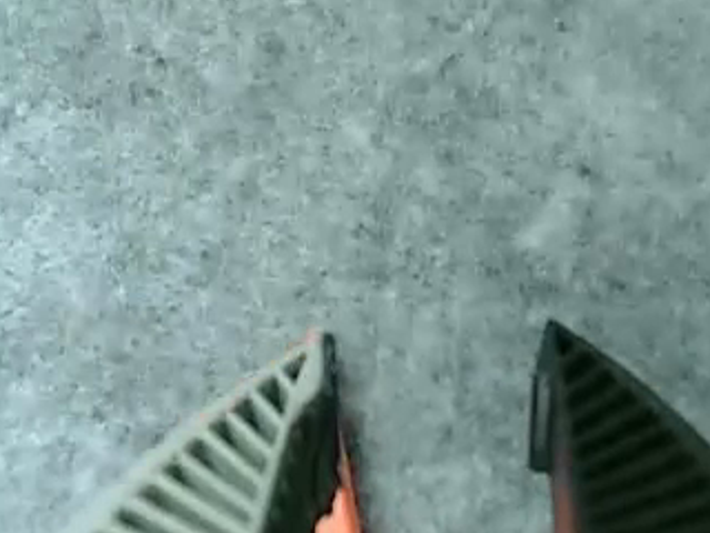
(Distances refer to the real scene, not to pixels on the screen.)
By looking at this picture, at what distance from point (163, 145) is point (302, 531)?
0.105m

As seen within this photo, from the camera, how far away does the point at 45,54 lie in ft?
0.657

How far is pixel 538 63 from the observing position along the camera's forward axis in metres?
0.181

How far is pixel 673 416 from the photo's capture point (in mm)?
109

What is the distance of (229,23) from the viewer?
0.635 feet

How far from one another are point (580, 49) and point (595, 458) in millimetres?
98

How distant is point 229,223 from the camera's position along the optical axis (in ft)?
0.617

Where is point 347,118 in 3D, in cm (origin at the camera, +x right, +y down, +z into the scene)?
(-0.1, -2.8, 18.7)

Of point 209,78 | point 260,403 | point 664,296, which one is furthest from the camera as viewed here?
point 209,78

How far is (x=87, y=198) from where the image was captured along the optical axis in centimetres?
19.4

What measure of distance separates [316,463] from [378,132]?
0.086 metres

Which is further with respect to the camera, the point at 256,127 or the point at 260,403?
the point at 256,127

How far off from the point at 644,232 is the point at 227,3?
0.090 m

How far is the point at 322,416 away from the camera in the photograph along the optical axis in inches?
4.65

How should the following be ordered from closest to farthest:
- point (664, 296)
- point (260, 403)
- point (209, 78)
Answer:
point (260, 403) → point (664, 296) → point (209, 78)

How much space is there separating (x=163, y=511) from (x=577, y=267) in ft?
0.319

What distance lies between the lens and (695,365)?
168 mm

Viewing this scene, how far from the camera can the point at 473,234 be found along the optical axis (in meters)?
0.179

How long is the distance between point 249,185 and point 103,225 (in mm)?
29

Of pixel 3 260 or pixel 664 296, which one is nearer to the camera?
pixel 664 296

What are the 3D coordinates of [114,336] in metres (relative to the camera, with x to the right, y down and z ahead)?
(-0.044, 0.013, 0.189)

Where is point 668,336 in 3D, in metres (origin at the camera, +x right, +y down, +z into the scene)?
(0.054, 0.012, 0.169)

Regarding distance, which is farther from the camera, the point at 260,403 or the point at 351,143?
the point at 351,143
